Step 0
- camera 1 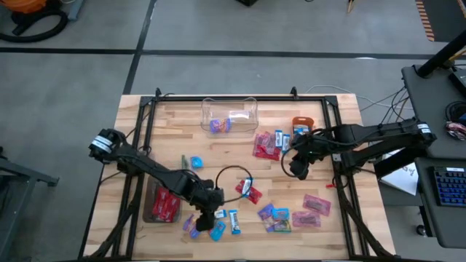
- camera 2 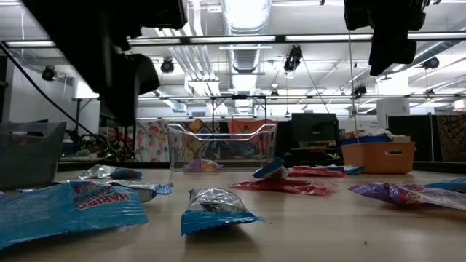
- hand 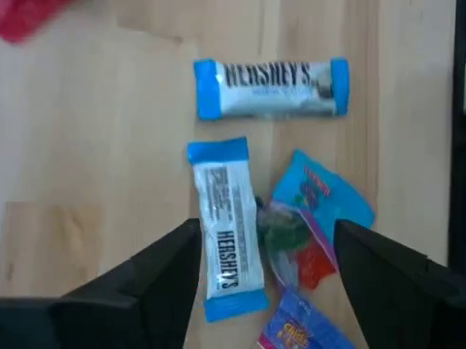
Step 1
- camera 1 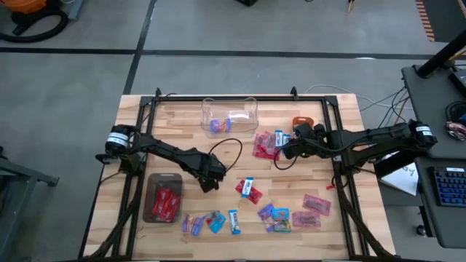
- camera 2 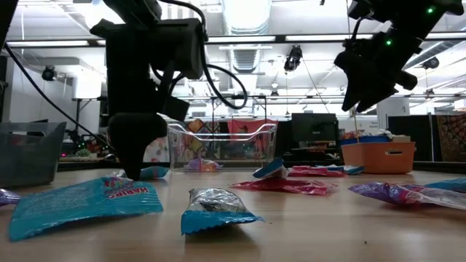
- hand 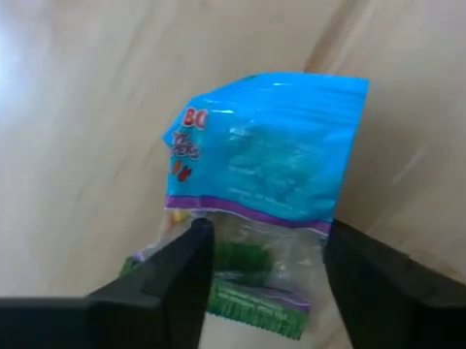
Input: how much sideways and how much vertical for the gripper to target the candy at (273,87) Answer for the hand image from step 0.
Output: Right: 0.8cm / up: 4.3cm.
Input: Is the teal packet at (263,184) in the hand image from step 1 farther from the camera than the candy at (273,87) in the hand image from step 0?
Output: No.
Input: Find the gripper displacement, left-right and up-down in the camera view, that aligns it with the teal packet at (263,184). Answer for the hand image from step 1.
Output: Left: 0.4cm / up: 2.4cm.
